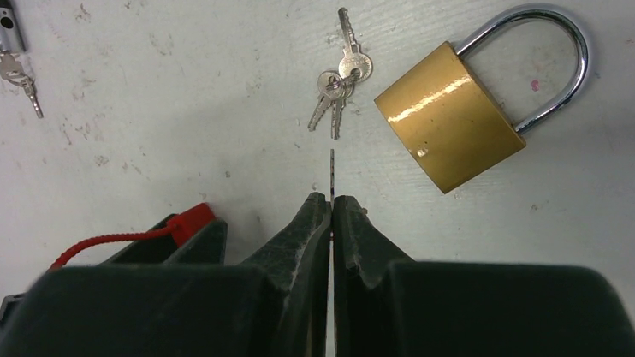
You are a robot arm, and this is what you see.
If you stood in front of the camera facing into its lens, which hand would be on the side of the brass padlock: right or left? Left.
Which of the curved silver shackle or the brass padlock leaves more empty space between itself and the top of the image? The brass padlock.
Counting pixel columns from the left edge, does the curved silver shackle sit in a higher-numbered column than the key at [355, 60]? Yes.
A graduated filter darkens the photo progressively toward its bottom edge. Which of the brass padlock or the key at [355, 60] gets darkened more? The brass padlock.
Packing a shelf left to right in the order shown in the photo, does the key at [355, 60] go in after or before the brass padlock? Before.
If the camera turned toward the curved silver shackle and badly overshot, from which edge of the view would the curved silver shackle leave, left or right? Left.
